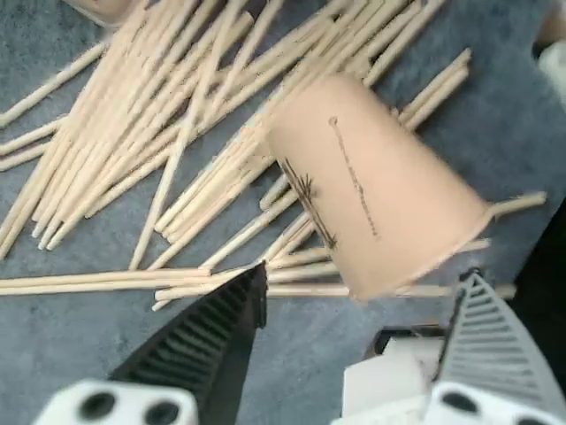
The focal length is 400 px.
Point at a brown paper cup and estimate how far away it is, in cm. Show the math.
Pixel: (392, 212)
Edge pixels: (304, 92), (434, 268)
Apparent size = √((434 − 304)² + (268 − 92)²) = 219 px
Physical size ≈ 9.0 cm
Depth = focal length × physical size / apparent size = 400 × 9.0 / 219 = 16.4 cm
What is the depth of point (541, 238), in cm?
20.9
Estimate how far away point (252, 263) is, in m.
0.248
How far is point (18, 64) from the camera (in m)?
0.264
